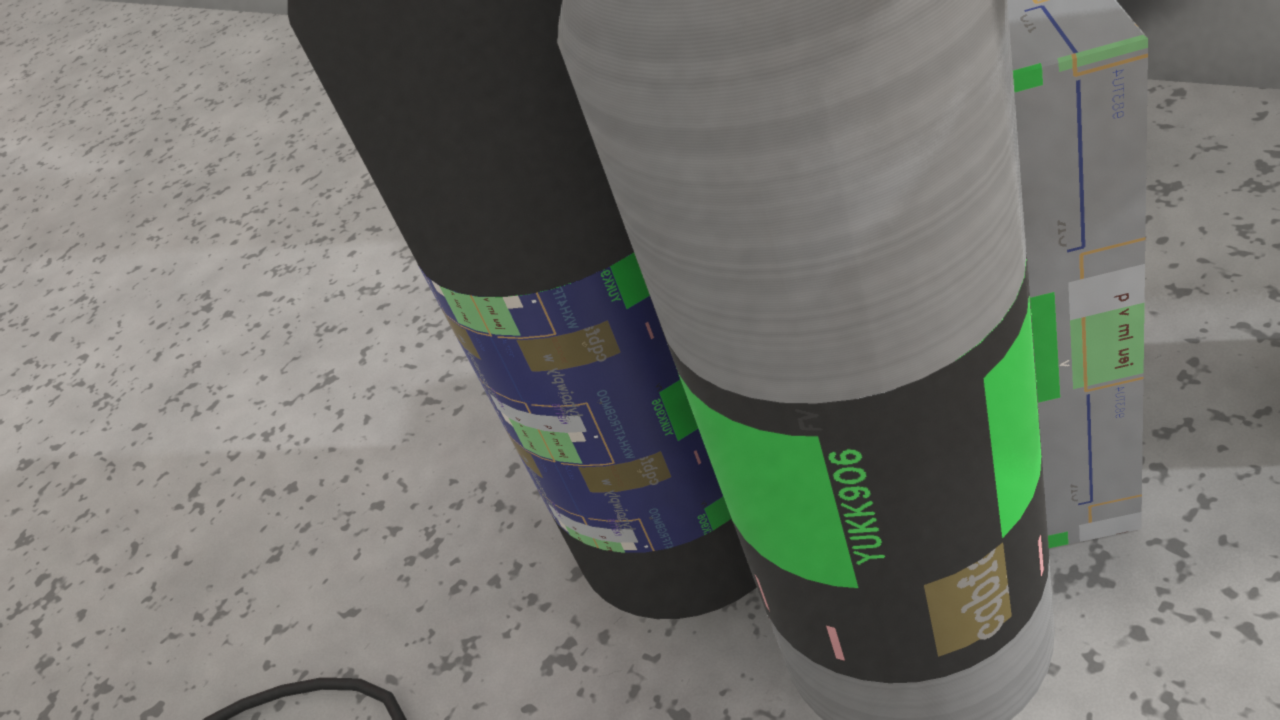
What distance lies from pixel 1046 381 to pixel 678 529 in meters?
0.12

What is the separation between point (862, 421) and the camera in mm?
245

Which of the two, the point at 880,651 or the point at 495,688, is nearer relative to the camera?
the point at 880,651

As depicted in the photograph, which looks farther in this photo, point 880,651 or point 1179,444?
point 1179,444

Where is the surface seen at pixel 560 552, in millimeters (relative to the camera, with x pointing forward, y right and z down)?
(440, -31, 75)

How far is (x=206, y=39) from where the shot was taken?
0.97 meters

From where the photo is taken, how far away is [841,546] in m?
0.28

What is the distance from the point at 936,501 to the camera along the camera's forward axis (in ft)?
0.87

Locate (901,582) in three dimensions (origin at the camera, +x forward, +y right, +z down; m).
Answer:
(0.284, 0.066, 0.056)

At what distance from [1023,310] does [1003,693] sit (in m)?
0.13

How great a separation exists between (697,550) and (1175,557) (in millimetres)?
154

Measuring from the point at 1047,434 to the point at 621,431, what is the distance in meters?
0.13

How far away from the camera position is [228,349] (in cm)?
61.1

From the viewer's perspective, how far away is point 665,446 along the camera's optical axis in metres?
0.34

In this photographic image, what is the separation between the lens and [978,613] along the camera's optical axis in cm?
29.9

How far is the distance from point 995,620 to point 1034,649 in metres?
0.04

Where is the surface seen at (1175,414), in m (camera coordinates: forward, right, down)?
(0.404, 0.192, 0.020)

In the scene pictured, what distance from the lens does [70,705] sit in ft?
1.49

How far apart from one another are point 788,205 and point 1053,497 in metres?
0.20

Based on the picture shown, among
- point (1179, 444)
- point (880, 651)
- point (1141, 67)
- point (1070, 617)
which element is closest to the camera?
point (1141, 67)

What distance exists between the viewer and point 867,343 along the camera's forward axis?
0.23m

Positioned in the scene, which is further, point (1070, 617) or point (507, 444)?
point (507, 444)

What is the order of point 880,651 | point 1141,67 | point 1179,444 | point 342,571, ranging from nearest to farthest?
point 1141,67 → point 880,651 → point 1179,444 → point 342,571
